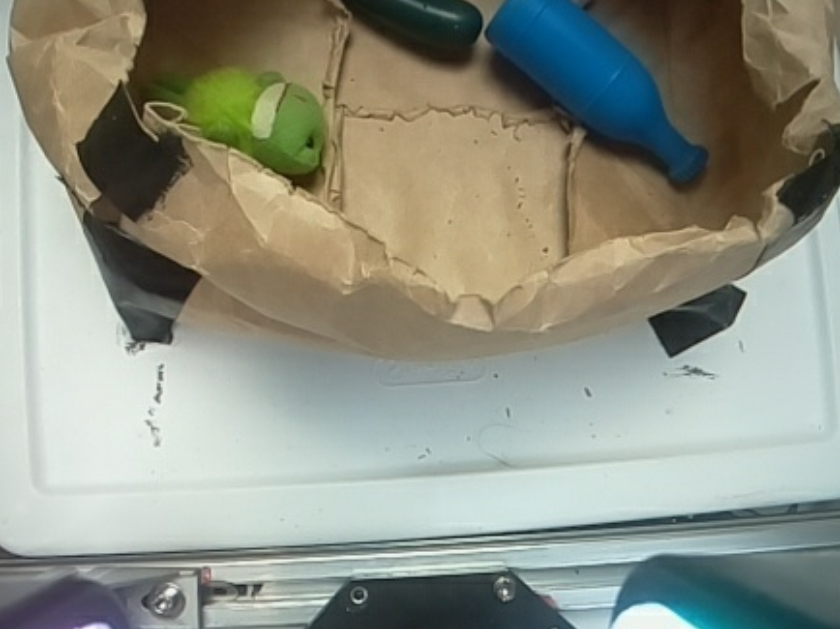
Give me the width of the blue bottle, please. Measure in centimeters. Number only.
=> 3.3
The blue bottle, length end to end, in centimeters? Number only.
=> 11.2
